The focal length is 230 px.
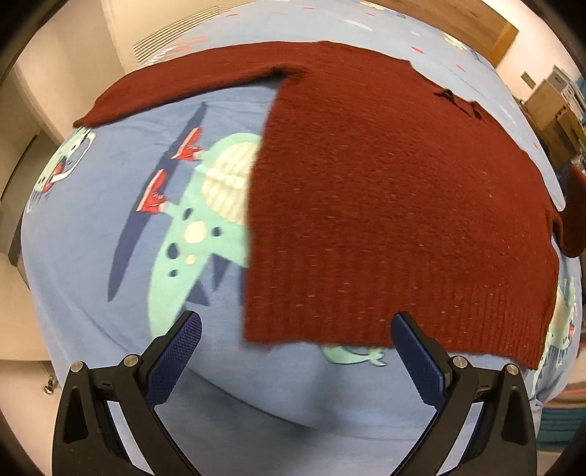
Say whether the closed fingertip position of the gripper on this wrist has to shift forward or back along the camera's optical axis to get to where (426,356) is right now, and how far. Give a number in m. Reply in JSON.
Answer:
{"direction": "back", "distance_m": 0.063}

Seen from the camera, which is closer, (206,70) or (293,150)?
(293,150)

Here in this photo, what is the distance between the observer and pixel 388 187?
0.187 metres

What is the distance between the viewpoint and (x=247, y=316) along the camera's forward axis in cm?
14.9

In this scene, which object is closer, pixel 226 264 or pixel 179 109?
pixel 226 264

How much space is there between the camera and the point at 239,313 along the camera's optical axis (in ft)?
0.517

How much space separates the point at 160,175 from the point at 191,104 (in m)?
0.109

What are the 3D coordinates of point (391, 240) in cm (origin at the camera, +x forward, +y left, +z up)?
(17.6, -8.0, 0.4)

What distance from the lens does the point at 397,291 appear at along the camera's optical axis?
0.166 metres

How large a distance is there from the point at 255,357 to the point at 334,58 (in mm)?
384

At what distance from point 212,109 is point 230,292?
20.3cm

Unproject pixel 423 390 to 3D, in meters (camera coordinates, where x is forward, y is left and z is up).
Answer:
(0.065, -0.051, -0.058)

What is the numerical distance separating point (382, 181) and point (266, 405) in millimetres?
212

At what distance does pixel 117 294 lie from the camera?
0.153 meters

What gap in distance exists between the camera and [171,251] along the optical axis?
167 mm

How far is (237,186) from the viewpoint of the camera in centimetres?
18.5

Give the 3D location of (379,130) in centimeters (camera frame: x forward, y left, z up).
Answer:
(20.7, -9.0, 12.3)

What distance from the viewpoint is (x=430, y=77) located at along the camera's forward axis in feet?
0.959

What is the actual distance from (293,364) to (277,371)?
1.4 cm

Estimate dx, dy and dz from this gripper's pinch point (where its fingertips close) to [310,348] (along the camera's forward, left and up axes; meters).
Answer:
(0.024, -0.011, -0.041)

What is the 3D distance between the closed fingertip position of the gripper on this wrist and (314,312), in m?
0.031

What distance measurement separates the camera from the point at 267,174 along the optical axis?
0.568ft

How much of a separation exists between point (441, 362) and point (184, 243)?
7.32 inches

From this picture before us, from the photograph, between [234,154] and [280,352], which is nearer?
[280,352]

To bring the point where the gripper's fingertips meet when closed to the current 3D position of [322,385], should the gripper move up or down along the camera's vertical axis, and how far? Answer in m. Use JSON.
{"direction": "down", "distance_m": 0.072}
